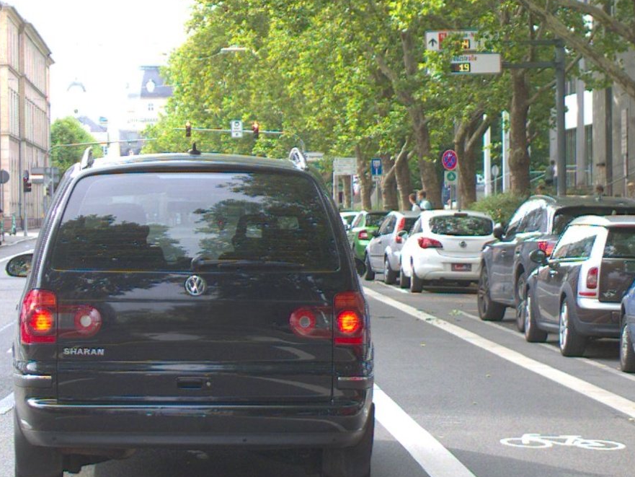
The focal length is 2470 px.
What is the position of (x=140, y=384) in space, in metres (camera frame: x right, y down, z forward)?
(-0.79, 0.65, 11.02)

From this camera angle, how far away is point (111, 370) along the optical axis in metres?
11.0

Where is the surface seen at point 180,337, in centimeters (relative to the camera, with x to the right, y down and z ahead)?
(-61, 44, 1099)

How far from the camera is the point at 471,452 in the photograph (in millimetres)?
14915

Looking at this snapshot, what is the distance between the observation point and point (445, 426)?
54.9 feet

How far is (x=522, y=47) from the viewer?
59.6 metres

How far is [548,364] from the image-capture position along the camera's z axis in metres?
23.3

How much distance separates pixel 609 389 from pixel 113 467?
982 cm

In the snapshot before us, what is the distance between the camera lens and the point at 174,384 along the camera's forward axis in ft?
36.1

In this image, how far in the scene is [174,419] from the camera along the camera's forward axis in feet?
36.1

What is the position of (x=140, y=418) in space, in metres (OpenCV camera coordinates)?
(-0.79, 0.80, 11.02)

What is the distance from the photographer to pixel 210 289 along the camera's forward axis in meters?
11.0

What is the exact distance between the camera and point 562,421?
17393mm

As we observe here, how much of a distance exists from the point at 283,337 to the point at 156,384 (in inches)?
23.8
